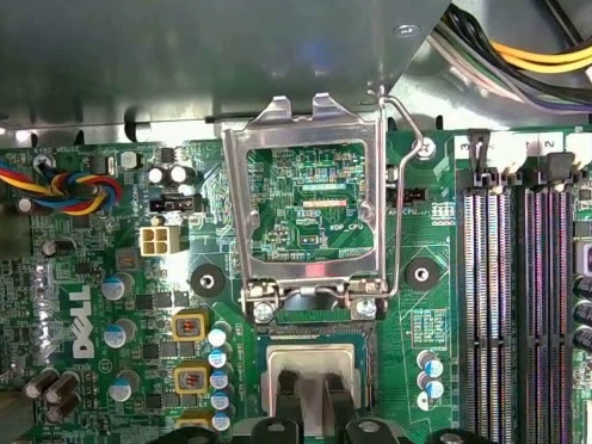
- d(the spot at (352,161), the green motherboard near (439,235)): 40 millimetres
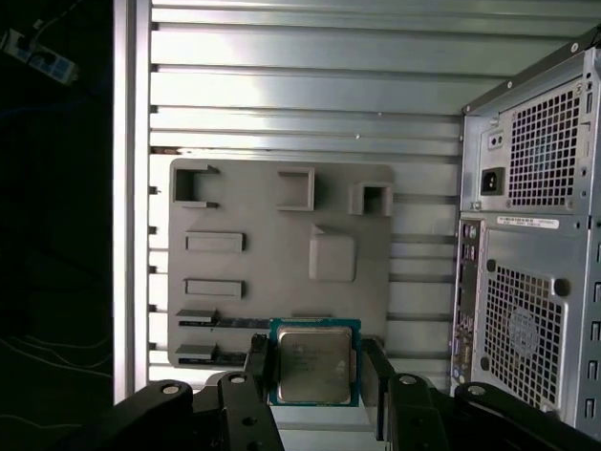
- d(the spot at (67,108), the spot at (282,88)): 1116 millimetres
